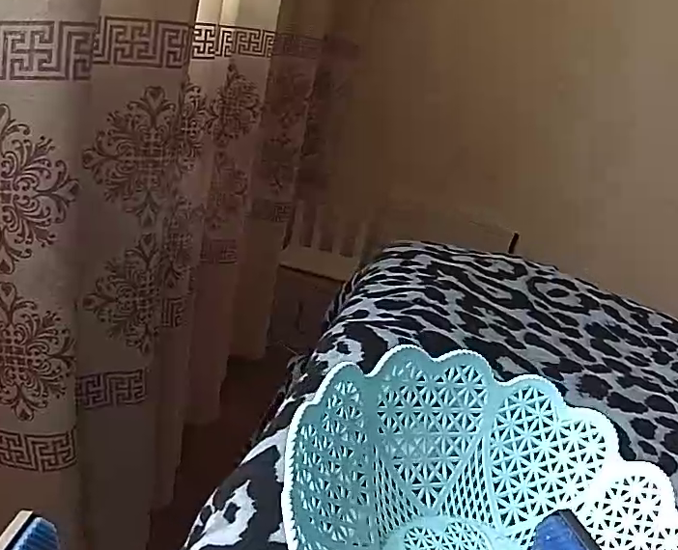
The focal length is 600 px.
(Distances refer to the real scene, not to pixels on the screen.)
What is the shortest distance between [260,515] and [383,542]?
0.06 meters

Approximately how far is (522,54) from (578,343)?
1324 millimetres

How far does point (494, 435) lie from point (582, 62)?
1554 mm

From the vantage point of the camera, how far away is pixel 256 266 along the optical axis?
1425mm

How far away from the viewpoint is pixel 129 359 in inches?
25.91

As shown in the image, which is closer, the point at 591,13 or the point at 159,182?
the point at 159,182

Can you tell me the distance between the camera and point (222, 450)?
1.19 meters

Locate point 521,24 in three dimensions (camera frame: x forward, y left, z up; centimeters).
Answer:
(153.3, -52.0, 71.9)

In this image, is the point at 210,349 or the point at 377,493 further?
the point at 210,349

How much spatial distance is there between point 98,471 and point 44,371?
0.733 ft

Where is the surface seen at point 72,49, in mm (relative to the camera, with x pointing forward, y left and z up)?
(420, 207, 187)

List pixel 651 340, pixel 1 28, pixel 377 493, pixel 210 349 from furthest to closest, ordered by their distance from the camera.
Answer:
pixel 210 349 > pixel 651 340 > pixel 1 28 > pixel 377 493

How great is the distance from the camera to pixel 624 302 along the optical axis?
1.928ft

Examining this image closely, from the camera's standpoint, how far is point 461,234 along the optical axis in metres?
1.77

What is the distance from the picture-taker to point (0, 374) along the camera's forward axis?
0.51 metres

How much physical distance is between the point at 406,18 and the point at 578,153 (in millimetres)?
619

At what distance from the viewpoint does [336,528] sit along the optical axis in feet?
0.70

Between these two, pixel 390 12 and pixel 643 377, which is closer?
pixel 643 377

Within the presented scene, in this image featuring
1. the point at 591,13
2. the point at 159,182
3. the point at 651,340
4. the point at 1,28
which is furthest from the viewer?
the point at 591,13

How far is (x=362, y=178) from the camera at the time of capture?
1783 mm

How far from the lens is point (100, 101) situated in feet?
1.75

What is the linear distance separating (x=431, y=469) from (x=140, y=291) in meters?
0.46

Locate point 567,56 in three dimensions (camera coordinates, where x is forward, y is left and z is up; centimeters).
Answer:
(153.2, -65.1, 63.4)
